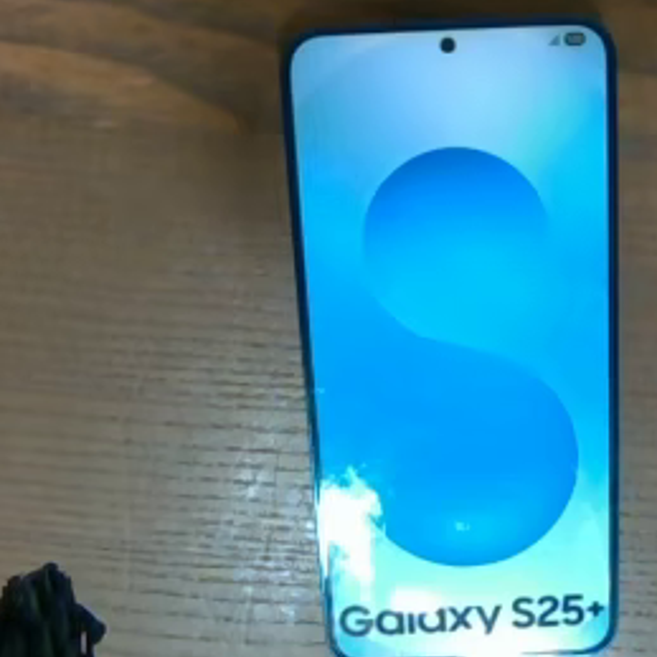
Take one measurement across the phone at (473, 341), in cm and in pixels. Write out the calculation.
True size: about 7.4 cm
Edges: (303, 347), (615, 337)
Size in the image = sqrt((615 - 303)^2 + (347 - 337)^2) = 312 px
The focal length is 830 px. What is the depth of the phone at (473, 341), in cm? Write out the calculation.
Distance from the camera = focal length * true size / size in the image = 830 * 7.4 / 312 = 19.7 cm
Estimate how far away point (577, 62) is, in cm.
18.5
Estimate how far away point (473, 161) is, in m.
0.188
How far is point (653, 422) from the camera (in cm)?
21.2
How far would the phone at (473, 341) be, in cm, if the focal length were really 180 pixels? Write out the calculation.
Distance from the camera = focal length * true size / size in the image = 180 * 7.4 / 312 = 4.3 cm
